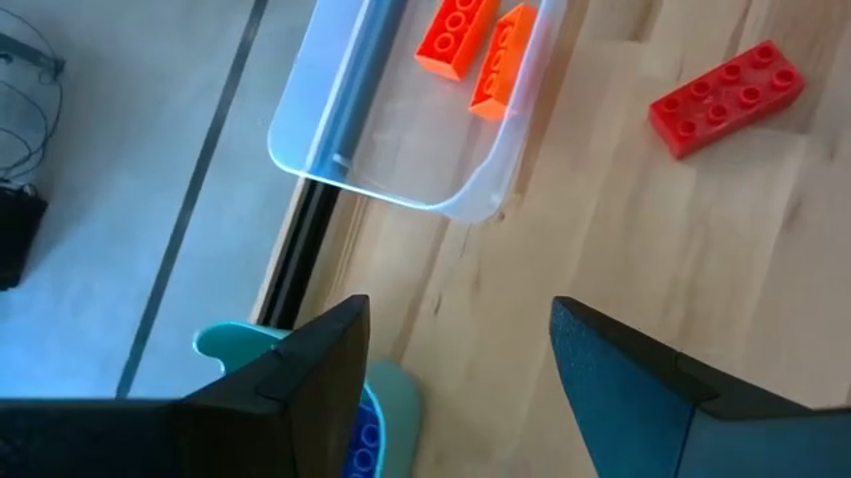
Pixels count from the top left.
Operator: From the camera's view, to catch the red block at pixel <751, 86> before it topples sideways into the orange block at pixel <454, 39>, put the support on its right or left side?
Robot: Left.
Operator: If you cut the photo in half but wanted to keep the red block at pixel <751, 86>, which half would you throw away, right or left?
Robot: Left.
